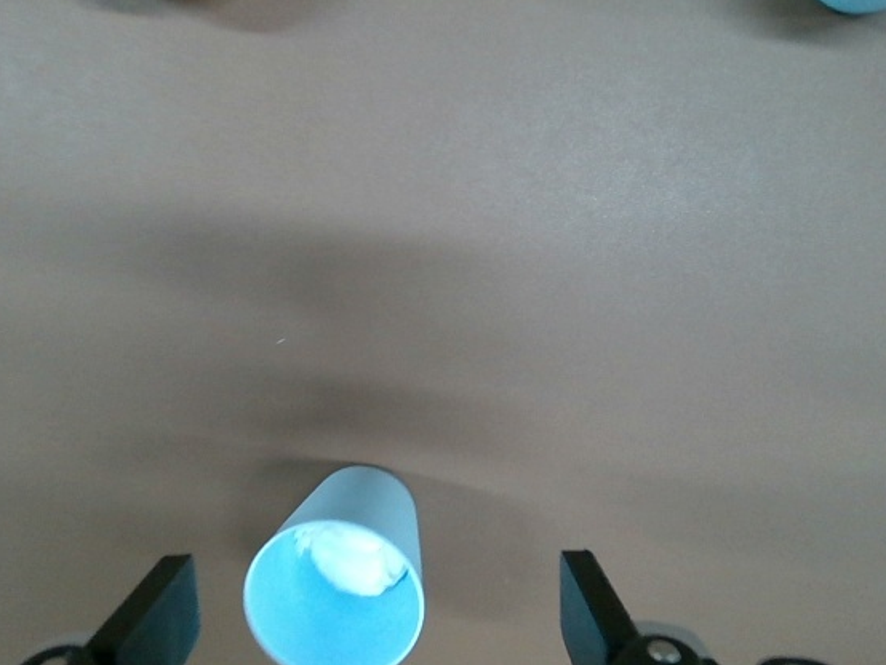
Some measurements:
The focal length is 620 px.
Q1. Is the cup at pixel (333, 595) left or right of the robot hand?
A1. For the cup at pixel (333, 595), it's left.

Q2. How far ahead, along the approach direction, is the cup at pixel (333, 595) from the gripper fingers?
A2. Around 132 mm forward.

